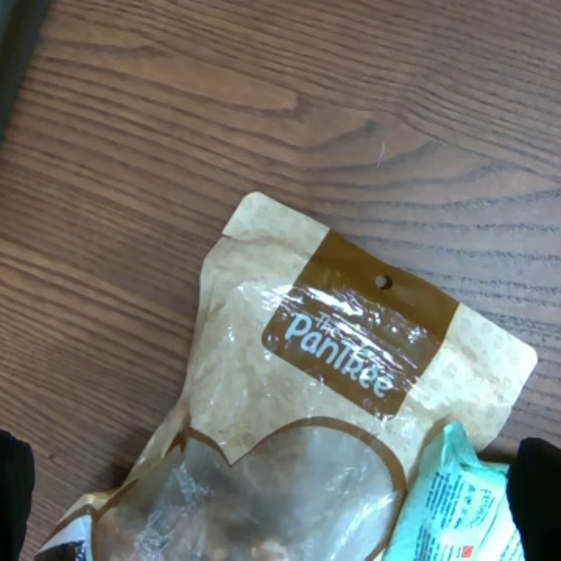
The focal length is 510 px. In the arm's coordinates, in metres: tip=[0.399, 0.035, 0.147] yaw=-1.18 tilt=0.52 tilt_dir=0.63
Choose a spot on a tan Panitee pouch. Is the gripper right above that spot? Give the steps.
Tan Panitee pouch: at (345, 359)
Going straight down, the gripper lands at: (301, 371)
Offset right in the image ≈ 0.019 m
Offset up in the image ≈ 0.005 m
Image right, in the arm's axes = (cos(yaw), sin(yaw)) = (cos(-1.18), sin(-1.18)) = (0.381, -0.925)
Image up, in the arm's axes = (-sin(yaw), cos(yaw)) = (0.925, 0.381)
Move = offset right · image right + offset up · image up = 0.019 · (0.381, -0.925) + 0.005 · (0.925, 0.381) = (0.012, -0.016) m
New position = tip + move = (0.399, 0.035) + (0.012, -0.016) = (0.411, 0.019) m
Distance to move = √(0.012² + (-0.016)²) = 0.02000 m
Lined up (within 0.02 m)? 0.02000 ≥ 0.02, so no
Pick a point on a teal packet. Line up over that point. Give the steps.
Teal packet: at (455, 524)
Going straight down, the gripper lands at: (301, 371)
Offset right in the image ≈ 0.064 m
Offset up in the image ≈ -0.060 m
Image right, in the arm's axes = (cos(yaw), sin(yaw)) = (cos(-1.18), sin(-1.18)) = (0.381, -0.925)
Image up, in the arm's axes = (-sin(yaw), cos(yaw)) = (0.925, 0.381)
Move = offset right · image right + offset up · image up = 0.064 · (0.381, -0.925) + (-0.060) · (0.925, 0.381) = (-0.031, -0.082) m
New position = tip + move = (0.399, 0.035) + (-0.031, -0.082) = (0.368, -0.047) m
Distance to move = √((-0.031)² + (-0.082)²) = 0.088 m
Lined up to begin with (within 0.02 m)? 0.088 ≥ 0.02, so no
